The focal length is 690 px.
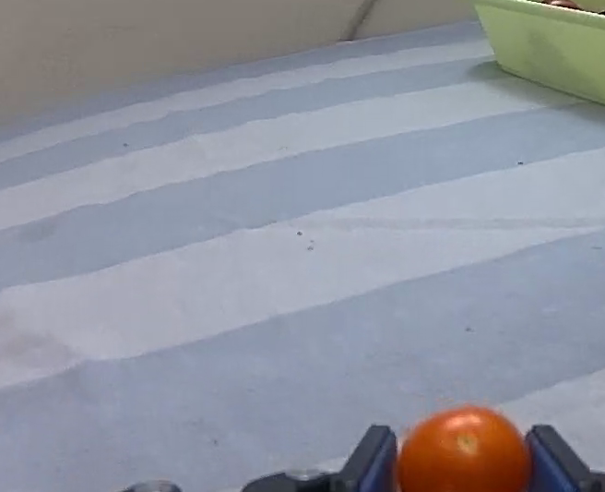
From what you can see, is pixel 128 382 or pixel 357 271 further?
pixel 357 271

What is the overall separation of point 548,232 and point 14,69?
431mm

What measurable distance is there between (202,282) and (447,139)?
0.14 m

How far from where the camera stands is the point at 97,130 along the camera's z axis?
423 millimetres

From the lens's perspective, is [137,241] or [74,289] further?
[137,241]

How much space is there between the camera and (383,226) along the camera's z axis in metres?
0.26

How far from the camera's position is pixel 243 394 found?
19.1 cm

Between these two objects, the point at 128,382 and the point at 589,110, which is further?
the point at 589,110

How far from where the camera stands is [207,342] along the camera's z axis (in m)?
0.21

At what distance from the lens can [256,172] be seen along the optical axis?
1.035 ft

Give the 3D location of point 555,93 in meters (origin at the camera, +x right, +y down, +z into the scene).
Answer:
(0.139, -0.087, 0.362)

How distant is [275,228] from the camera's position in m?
0.27

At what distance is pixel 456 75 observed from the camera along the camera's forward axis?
0.41 metres

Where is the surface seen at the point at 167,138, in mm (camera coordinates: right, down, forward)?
(-77, -59, 377)

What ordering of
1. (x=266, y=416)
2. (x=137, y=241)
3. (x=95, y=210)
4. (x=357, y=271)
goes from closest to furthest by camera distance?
(x=266, y=416), (x=357, y=271), (x=137, y=241), (x=95, y=210)

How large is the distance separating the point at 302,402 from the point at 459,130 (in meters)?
0.19

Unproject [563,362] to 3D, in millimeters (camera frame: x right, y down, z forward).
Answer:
(73, 33, 181)

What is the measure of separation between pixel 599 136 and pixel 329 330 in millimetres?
179

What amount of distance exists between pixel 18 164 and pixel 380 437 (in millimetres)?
331

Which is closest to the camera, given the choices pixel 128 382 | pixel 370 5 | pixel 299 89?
pixel 128 382

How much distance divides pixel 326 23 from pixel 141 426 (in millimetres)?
439

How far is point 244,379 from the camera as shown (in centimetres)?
19.6

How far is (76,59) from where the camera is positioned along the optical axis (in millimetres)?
507
